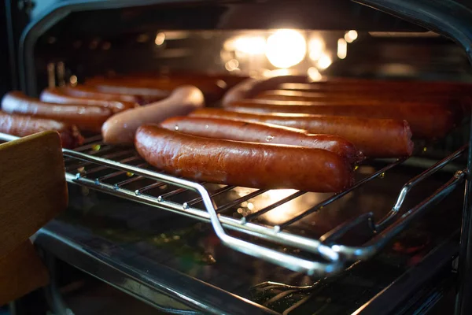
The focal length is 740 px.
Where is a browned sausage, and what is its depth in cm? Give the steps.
Pixel: (412, 114)
Opposite edges: (226, 107), (459, 121)
Apparent span = sqrt((459 - 226)**2 + (121 - 107)**2) = 233 px
Real span ~ 17.6 cm
Depth = focal length * real span / apparent span = 740 * 17.6 / 233 = 55.9 cm
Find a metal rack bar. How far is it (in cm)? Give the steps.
Pixel: (340, 194)
Opposite edges: (280, 227), (404, 158)
Apparent span = sqrt((404 - 280)**2 + (227 - 158)**2) = 142 px
Real span ~ 8.7 cm
Depth = focal length * real span / apparent span = 740 * 8.7 / 142 = 45.3 cm
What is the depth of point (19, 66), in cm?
67.2
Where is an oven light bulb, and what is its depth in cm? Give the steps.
Pixel: (285, 48)
Opposite edges: (267, 57), (304, 40)
Apparent span = sqrt((304 - 267)**2 + (57 - 40)**2) = 41 px
Real span ~ 4.8 cm
Depth = focal length * real span / apparent span = 740 * 4.8 / 41 = 86.6 cm
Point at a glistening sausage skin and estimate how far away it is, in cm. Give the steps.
Pixel: (338, 126)
Opposite edges: (190, 113), (412, 142)
Apparent span = sqrt((412 - 190)**2 + (142 - 113)**2) = 224 px
Real span ~ 15.6 cm
Depth = focal length * real span / apparent span = 740 * 15.6 / 224 = 51.5 cm
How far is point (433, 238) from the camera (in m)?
0.538
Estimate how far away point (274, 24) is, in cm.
57.8
